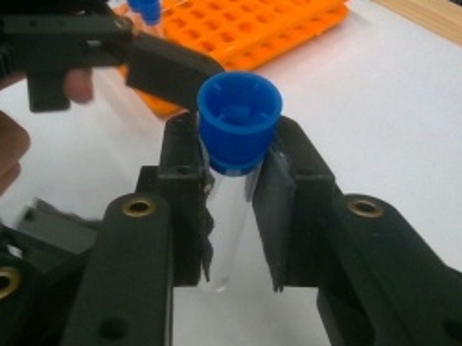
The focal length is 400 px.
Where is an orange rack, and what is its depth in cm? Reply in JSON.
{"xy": [245, 10], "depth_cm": 38.7}
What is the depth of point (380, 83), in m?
0.367
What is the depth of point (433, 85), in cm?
36.1
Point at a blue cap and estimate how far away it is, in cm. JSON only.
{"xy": [240, 98], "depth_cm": 8.6}
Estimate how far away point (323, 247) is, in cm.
7.7
